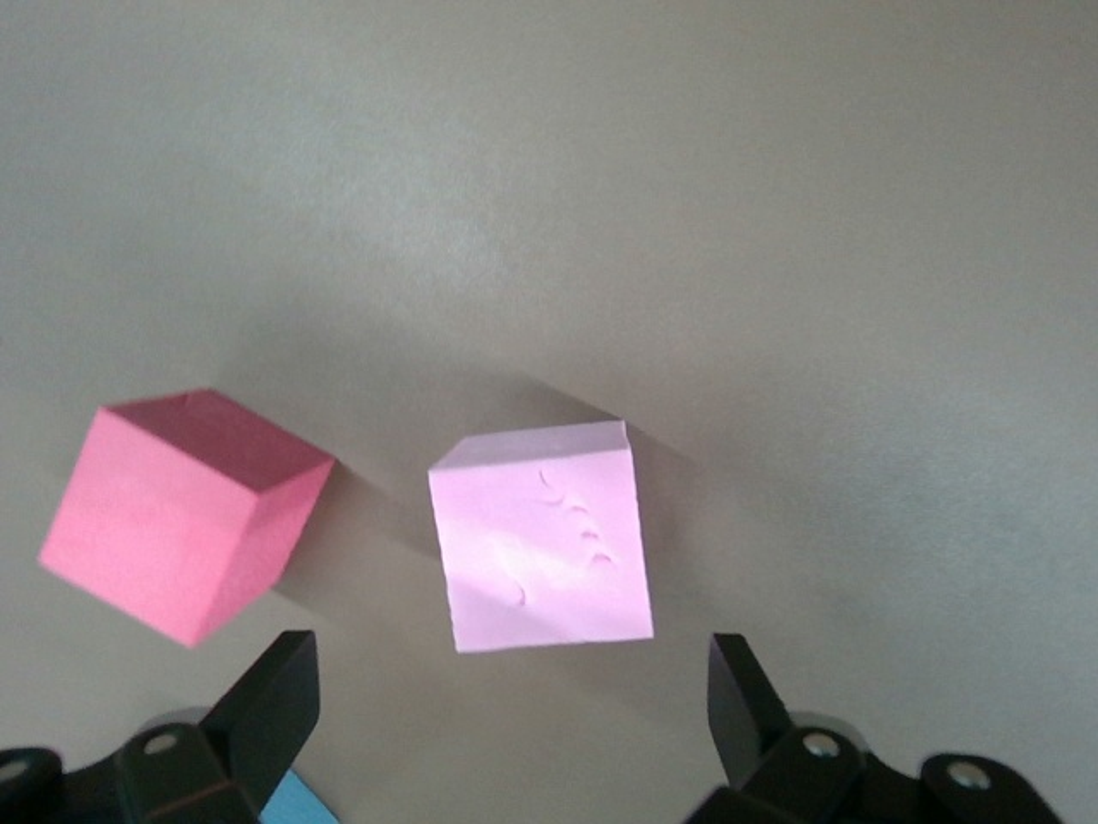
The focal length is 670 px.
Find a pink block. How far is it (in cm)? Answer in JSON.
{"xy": [189, 498], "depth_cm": 21.2}
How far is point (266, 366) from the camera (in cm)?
26.3
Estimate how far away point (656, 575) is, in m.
0.264
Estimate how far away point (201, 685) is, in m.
0.286
